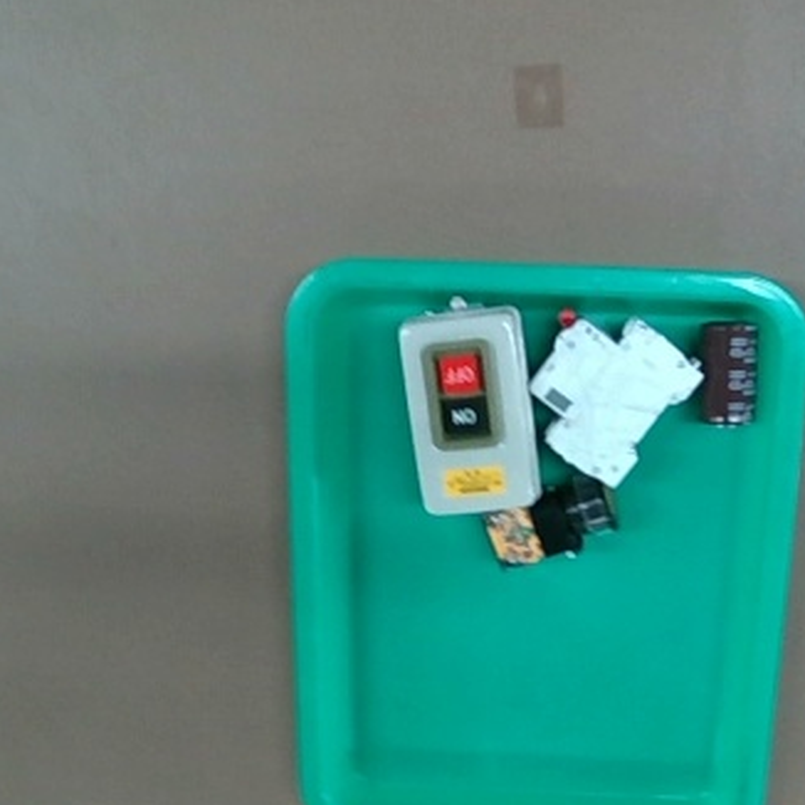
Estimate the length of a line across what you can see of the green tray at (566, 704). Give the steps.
True size ≈ 26.4 cm
Edges: (292, 549), (788, 569)
Size in the image = √((788 − 292)² + (569 − 549)²) = 496 px
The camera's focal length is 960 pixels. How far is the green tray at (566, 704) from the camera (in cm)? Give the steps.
Distance = focal length × true size / size in the image = 960 × 26.4 / 496 = 51.1 cm
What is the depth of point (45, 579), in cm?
55.5
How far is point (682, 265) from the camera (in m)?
0.494
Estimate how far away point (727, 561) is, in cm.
53.2
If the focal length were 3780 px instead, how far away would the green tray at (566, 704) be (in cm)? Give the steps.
Distance = focal length × true size / size in the image = 3780 × 26.4 / 496 = 201.2 cm
